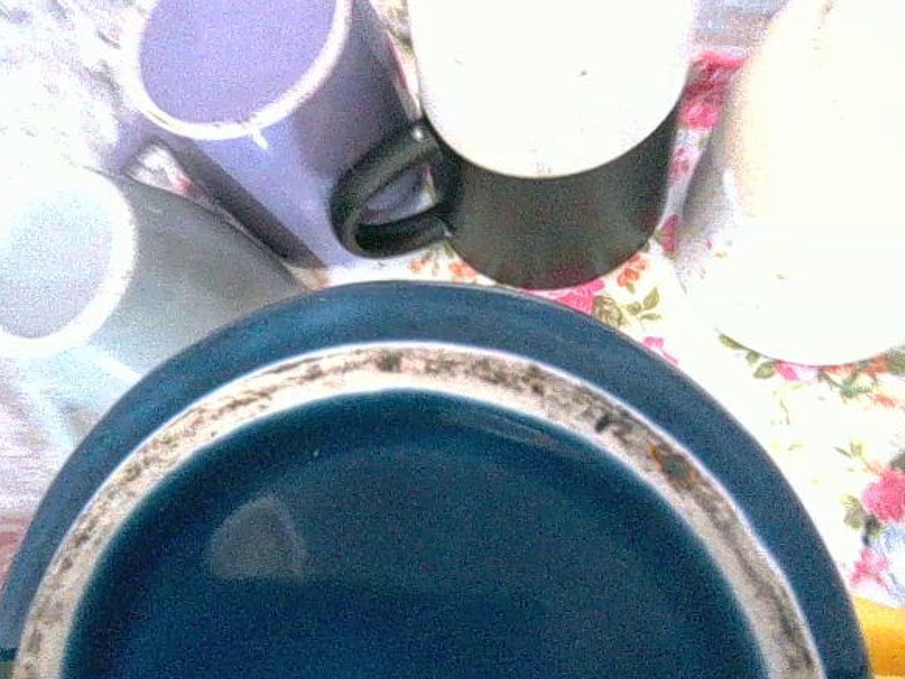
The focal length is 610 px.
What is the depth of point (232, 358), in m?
0.06
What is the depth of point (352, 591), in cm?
6.8
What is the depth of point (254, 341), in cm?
6.3
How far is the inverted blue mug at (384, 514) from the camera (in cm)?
6.4
